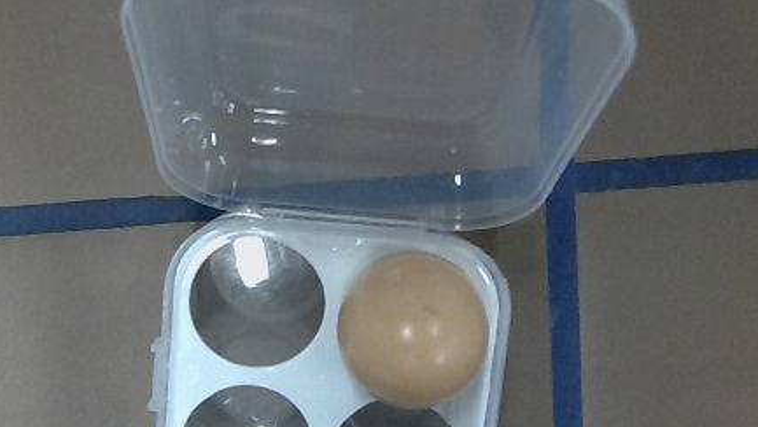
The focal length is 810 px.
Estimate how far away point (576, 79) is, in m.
0.260
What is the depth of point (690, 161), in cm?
26.5
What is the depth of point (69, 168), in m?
0.269
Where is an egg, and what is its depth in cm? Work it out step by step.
Location: (414, 328)
Edges: (361, 276), (468, 383)
Apparent span = √((468 - 361)² + (383 - 276)²) = 151 px
True span ≈ 4.2 cm
Depth = focal length · true span / apparent span = 810 · 4.2 / 151 = 22.5 cm
